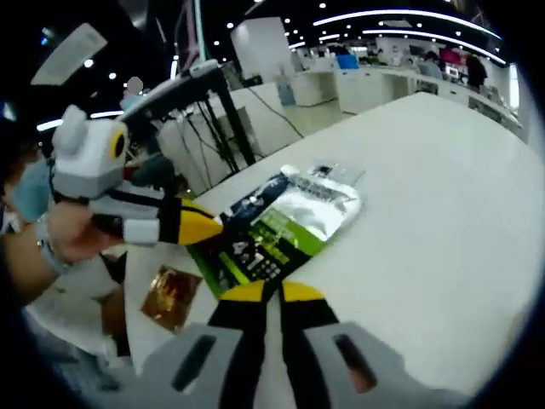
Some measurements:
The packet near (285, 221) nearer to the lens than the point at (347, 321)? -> No.
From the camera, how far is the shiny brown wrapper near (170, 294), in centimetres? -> Approx. 13.8 centimetres.
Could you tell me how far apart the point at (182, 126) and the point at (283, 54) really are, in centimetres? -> Approx. 306.4 centimetres.
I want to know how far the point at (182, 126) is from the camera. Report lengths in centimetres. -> Approx. 127.2 centimetres.
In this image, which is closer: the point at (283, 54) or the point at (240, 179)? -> The point at (240, 179).
